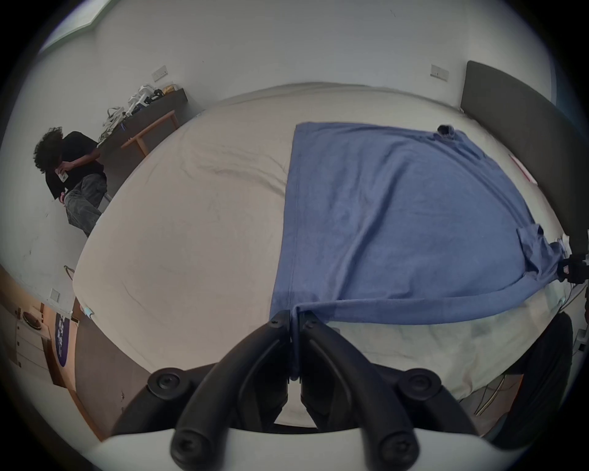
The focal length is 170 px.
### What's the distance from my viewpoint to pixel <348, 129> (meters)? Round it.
0.39 m, roughly.

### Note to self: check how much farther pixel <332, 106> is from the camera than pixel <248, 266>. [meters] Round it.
The gap is 0.33 m.

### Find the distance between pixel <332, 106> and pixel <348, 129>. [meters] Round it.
approx 0.26 m

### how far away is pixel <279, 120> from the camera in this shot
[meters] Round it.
Roughly 0.49 m.

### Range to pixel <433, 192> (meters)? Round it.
About 0.24 m.

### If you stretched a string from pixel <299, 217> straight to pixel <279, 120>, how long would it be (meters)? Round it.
It comes to 0.43 m.

